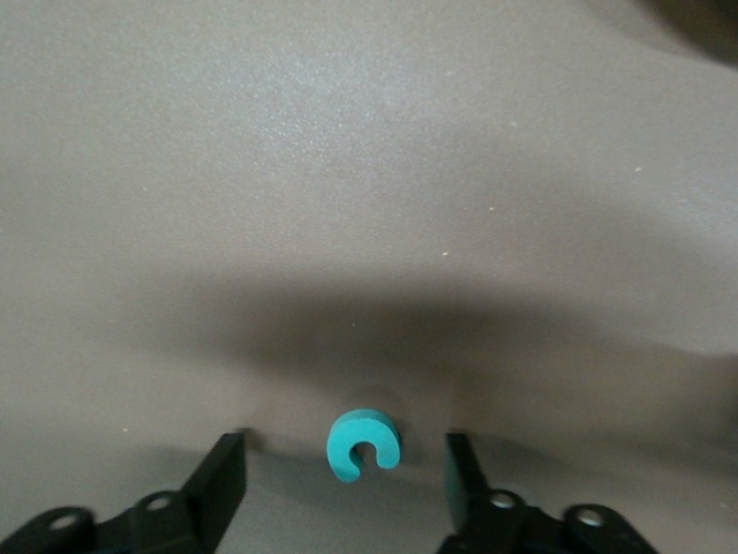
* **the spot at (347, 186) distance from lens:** 14.4 centimetres
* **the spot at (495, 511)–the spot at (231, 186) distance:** 12.0 centimetres
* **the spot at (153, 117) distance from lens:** 14.0 centimetres
